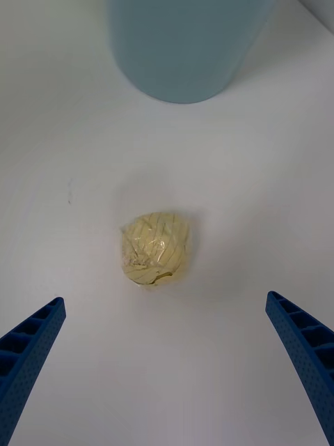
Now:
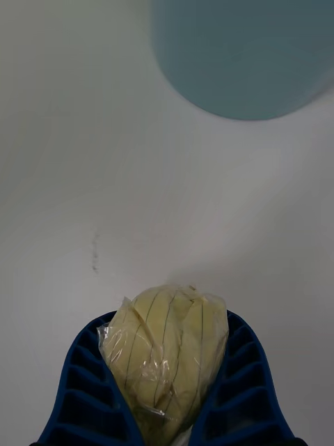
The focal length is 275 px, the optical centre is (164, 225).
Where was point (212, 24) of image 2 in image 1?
[143, 44]
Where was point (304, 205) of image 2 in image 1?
[210, 162]
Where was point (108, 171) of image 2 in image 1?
[78, 136]
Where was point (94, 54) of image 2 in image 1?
[67, 49]
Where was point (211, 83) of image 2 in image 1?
[148, 78]
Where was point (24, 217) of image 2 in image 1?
[18, 166]
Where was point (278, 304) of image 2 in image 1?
[191, 225]
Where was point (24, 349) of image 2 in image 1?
[21, 255]
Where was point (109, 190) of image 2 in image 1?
[79, 149]
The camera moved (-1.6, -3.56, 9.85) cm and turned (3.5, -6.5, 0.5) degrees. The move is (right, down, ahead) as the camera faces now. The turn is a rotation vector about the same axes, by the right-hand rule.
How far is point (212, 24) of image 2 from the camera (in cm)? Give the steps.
Match in image 1: (143, 44)
Lens distortion: small
With the camera's turn undone = (143, 44) rotated by (-3.5, 6.5, -0.5) degrees = (173, 68)
Parallax in y = 68 − 24 = 44 px
Pixels from centre = 68 − 225 = -157 px
Depth = (focal length × move down − pixels from centre × move ahead) / parallax = (275 × (-3.56) − (-157) × 9.85) / 44 = (-979 − (-1546.45)) / 44 = 567.45 / 44 = 12.9 cm
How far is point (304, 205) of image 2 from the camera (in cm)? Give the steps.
Match in image 1: (210, 162)
Lens distortion: small
With the camera's turn undone = (210, 162) rotated by (-3.5, 6.5, -0.5) degrees = (242, 178)
Parallax in x = 242 − 304 = -62 px
Pixels from centre = 242 − 164 = 78 px
Depth = (focal length × move right − pixels from centre × move ahead) / parallax = (275 × (-1.6) − 78 × 9.85) / (-62) = (-440 − 768.3) / (-62) = -1208.3 / (-62) = 19.5 cm
